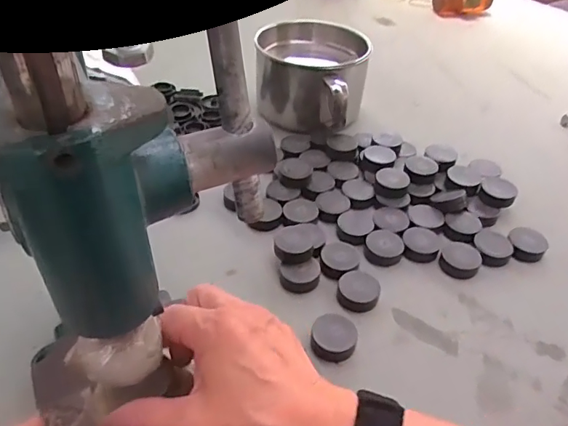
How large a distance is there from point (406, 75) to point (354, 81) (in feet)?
0.529

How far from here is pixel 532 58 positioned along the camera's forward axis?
2.603 feet

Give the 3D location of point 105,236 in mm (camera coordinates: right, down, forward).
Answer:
(-69, 9, 190)

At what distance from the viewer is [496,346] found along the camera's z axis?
1.200 feet

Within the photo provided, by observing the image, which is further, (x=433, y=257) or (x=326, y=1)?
(x=326, y=1)

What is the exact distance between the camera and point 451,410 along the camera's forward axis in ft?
1.072

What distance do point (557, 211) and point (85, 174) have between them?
1.606 ft

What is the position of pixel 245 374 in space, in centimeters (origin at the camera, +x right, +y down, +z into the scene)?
(-1.8, 7.6, 23.1)

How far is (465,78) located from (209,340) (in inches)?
24.32

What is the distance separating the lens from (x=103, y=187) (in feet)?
0.573

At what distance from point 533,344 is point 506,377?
0.138 feet

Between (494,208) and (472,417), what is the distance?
21.7cm

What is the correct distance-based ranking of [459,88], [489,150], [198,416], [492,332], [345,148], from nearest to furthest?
[198,416] → [492,332] → [345,148] → [489,150] → [459,88]

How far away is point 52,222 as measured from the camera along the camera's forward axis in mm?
177

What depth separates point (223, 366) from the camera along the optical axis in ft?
0.766

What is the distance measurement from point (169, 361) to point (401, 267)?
0.222 metres

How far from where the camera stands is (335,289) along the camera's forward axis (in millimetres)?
398

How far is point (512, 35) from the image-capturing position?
0.851 metres

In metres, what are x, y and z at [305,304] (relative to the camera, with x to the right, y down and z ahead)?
(0.017, 0.073, 0.390)

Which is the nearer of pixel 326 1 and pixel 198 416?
pixel 198 416

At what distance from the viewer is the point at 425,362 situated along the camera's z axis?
356 mm

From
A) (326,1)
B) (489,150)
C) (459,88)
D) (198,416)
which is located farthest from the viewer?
(326,1)

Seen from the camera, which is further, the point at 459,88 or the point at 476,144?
the point at 459,88
